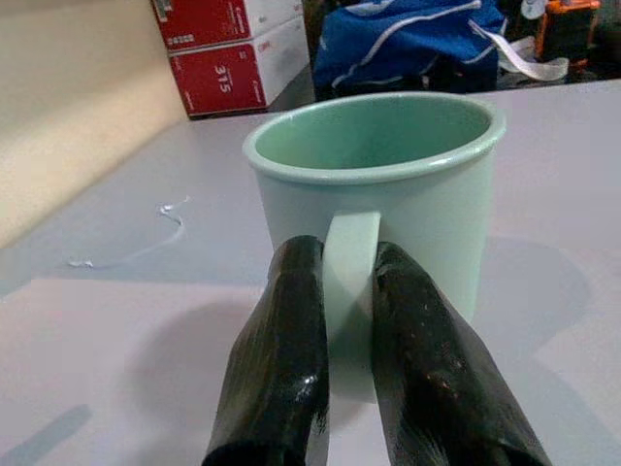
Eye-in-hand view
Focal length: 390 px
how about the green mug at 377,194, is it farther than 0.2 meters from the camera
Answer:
no
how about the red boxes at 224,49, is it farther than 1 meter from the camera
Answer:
no
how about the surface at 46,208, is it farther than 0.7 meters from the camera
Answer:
no
